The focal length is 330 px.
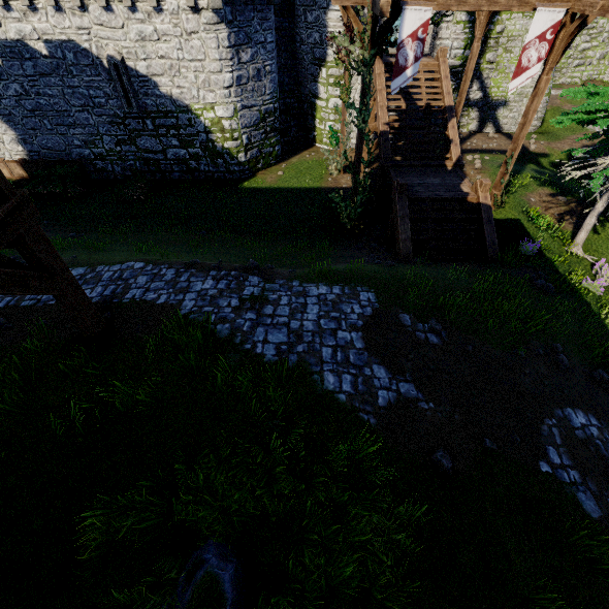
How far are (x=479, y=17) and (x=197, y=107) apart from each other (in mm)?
13190

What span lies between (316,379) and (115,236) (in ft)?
40.4

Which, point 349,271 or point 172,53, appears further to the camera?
point 172,53

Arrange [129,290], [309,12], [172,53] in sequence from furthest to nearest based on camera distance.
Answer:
[309,12] → [172,53] → [129,290]

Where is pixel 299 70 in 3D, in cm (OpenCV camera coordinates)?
(-26, -1404, 1980)

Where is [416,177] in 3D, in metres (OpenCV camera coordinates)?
(4.55, -5.17, 13.22)

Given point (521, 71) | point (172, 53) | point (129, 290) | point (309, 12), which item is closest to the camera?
point (129, 290)

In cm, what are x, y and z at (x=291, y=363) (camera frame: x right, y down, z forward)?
(-23, 110, 616)

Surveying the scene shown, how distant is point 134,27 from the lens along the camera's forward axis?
1401 centimetres

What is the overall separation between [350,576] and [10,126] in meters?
23.3

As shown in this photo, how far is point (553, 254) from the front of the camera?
1195 cm

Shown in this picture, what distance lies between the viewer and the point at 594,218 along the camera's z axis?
11465mm

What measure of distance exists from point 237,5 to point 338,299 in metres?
14.2

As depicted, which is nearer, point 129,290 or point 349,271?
point 129,290

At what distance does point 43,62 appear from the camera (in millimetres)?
14942

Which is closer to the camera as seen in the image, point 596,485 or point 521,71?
point 596,485

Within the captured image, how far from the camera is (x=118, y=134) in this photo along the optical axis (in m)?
17.1

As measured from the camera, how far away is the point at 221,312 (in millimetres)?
7167

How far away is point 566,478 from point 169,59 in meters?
19.8

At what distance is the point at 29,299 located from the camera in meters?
8.44

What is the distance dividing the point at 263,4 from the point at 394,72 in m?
9.06

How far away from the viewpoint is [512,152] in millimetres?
11902

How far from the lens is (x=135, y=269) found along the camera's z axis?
28.8ft
